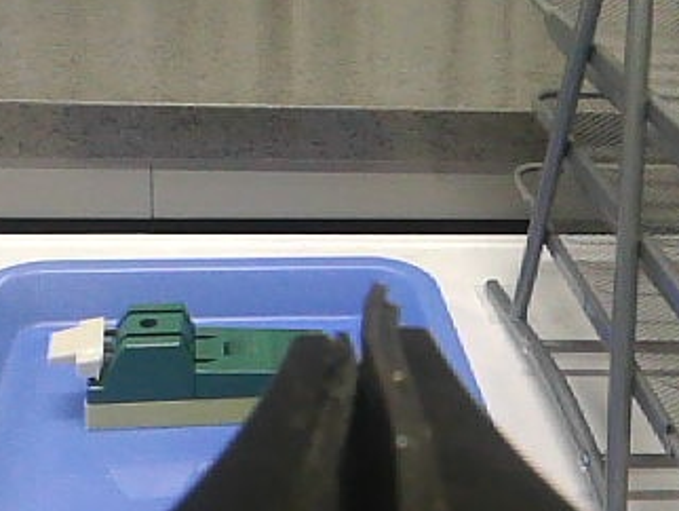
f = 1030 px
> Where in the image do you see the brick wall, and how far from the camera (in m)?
This image doesn't seem to have a brick wall in it.
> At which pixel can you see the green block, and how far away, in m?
x=178, y=362, 0.508 m
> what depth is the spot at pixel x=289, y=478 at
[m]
0.089 m.
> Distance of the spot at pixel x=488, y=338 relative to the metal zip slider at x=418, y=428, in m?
I can't spot any metal zip slider.
